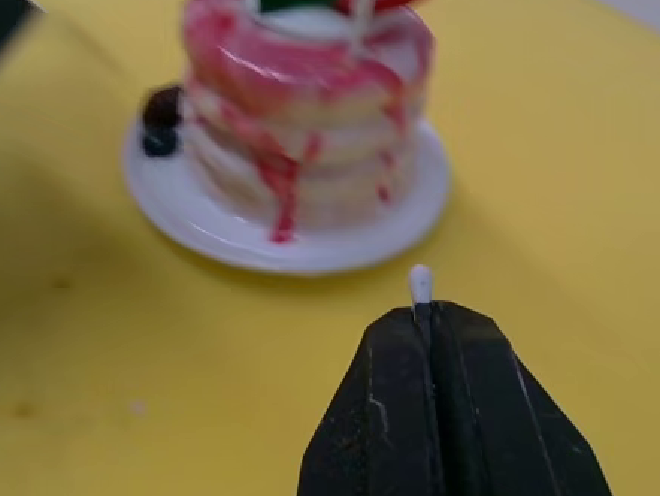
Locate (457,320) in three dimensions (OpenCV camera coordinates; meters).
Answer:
(0.019, 0.011, 0.083)

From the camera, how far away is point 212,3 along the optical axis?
0.581 feet

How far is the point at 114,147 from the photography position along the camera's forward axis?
237 mm

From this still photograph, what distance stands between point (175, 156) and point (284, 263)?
0.198 ft

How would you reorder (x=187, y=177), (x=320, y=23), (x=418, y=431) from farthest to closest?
(x=187, y=177) > (x=320, y=23) > (x=418, y=431)

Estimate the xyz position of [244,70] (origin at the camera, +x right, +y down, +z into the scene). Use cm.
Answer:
(-2.3, -4.9, 16.5)

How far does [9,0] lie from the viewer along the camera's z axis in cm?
12.2

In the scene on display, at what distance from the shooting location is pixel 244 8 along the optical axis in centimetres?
17.0

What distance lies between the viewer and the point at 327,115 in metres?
0.17

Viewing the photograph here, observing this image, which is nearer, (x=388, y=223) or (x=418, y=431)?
(x=418, y=431)

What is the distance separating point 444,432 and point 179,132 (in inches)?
6.93

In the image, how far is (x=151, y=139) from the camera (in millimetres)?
213

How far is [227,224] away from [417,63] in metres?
0.08

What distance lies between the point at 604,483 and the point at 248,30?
14.6cm

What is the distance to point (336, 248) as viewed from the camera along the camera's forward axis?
194mm

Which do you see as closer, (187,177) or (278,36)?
(278,36)

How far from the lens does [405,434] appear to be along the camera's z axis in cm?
6.4

